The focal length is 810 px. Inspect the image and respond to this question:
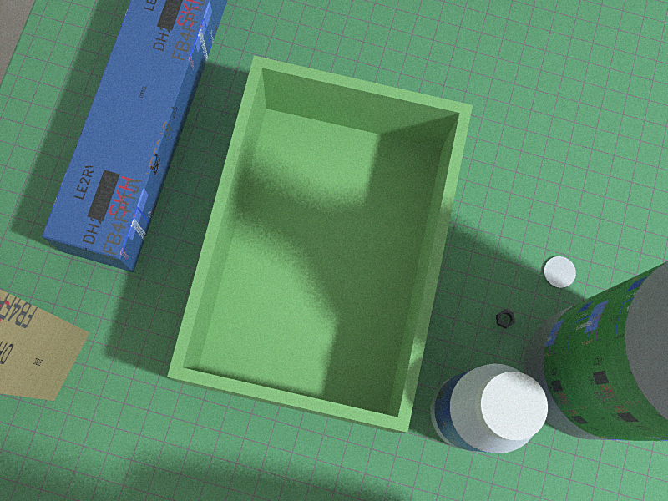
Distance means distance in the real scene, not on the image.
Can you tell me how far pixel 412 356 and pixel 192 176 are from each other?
176 millimetres

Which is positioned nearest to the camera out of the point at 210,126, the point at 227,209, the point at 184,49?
the point at 227,209

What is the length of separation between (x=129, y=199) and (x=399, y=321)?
16.6 centimetres

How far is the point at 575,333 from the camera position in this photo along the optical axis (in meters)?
0.384

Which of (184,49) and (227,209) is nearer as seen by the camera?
(227,209)

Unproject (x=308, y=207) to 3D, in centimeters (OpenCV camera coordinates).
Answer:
(-1.5, -2.6, 48.0)

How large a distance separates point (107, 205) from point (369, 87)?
6.15 inches

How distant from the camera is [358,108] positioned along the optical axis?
1.517 feet

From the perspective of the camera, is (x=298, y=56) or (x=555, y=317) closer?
(x=555, y=317)

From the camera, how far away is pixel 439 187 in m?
0.453

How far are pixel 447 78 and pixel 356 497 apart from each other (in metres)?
0.257

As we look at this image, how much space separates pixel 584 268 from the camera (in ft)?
1.582

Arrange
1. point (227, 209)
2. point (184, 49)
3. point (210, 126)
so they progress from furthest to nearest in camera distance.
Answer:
point (210, 126), point (184, 49), point (227, 209)

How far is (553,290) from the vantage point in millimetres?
478

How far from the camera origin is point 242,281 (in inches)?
18.45

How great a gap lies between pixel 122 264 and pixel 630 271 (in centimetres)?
29.6

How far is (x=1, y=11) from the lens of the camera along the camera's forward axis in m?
1.128

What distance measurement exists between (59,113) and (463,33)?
255mm

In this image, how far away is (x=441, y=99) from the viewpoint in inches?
17.26

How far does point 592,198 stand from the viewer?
1.614ft

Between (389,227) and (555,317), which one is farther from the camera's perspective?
(389,227)

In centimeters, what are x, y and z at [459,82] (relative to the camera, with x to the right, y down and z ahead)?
(7.8, -10.5, 50.5)

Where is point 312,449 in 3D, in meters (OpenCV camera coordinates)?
(-0.012, 0.111, 0.452)
